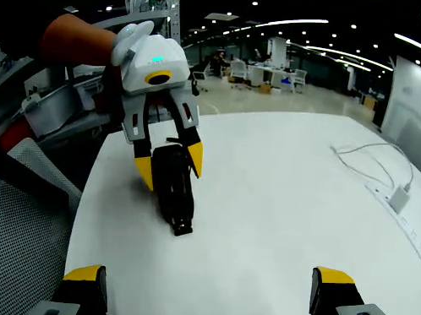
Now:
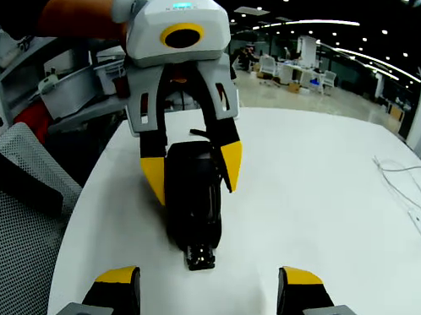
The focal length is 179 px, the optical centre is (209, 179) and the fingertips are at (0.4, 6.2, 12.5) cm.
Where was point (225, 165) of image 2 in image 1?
[191, 159]
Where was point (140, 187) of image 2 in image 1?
[132, 182]
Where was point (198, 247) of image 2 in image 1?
[179, 218]
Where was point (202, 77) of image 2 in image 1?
[173, 99]
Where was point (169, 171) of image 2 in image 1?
[154, 166]
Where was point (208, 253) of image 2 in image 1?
[186, 221]
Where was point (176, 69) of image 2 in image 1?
[155, 96]
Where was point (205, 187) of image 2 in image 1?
[180, 174]
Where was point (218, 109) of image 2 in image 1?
[185, 121]
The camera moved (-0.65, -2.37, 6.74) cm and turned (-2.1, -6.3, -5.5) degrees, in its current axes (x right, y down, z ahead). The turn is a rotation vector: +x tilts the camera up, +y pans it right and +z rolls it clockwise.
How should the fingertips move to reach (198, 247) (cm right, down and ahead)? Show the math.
Same point in image 1: (179, 218)
Lens distortion: too large to triangulate
Depth by eye ≈ 15.1 cm
Right of the camera ≈ -1.0 cm
Down from the camera ≈ 6.0 cm
Offset = (right, down, depth) - fingertips = (-1.0, 6.0, 15.1) - (0.4, 6.2, 12.5) = (-1.4, -0.2, 2.6) cm
Between the fingers? no
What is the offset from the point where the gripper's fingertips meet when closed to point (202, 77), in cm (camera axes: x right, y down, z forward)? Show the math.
Same point in image 1: (173, 99)
Lens distortion: too large to triangulate
Depth by eye ≈ 13.2 cm
Right of the camera ≈ -0.6 cm
Down from the camera ≈ -8.6 cm
Offset = (right, down, depth) - fingertips = (-0.6, -8.6, 13.2) - (0.4, 6.2, 12.5) = (-1.0, -14.8, 0.7) cm
Between the fingers? no
